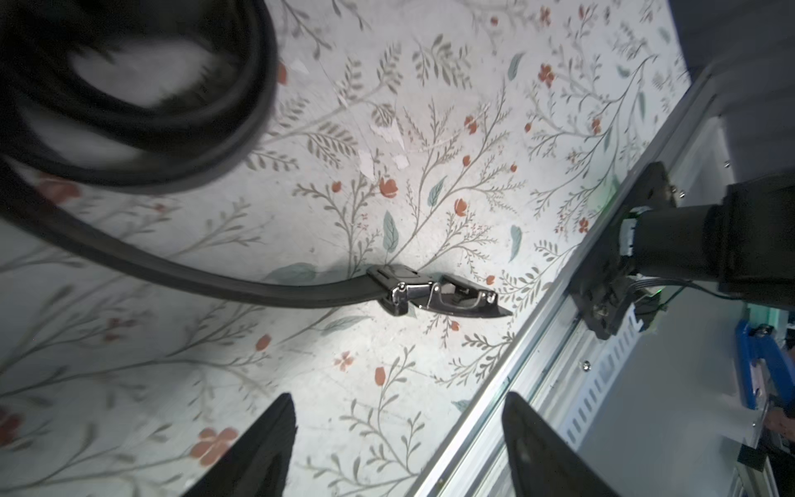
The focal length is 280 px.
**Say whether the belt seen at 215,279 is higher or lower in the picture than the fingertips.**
higher

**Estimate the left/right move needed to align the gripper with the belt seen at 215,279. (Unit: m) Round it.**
0.09 m to the left

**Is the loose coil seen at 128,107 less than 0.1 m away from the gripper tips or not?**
no

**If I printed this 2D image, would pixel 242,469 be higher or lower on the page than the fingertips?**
lower

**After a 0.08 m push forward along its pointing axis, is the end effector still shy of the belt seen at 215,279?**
no

